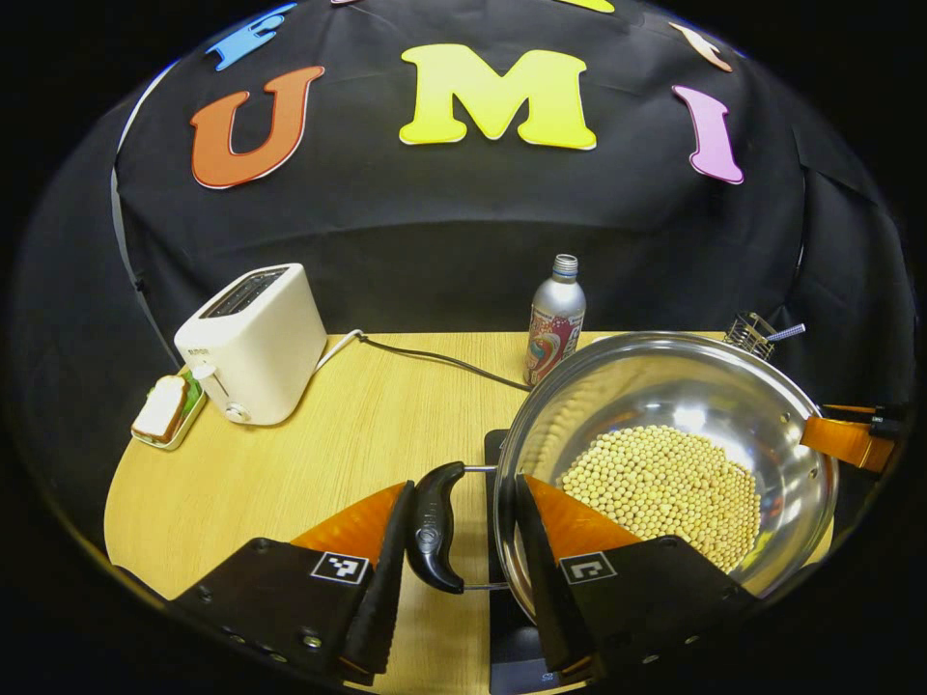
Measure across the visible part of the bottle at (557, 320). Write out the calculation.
True size ≈ 5.5 cm
Edge pixels: (531, 317), (582, 323)
Apparent size = √((582 - 531)² + (323 - 317)²) = 51 px
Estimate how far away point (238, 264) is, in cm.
45.9
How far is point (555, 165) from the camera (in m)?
0.436
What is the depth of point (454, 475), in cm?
13.5
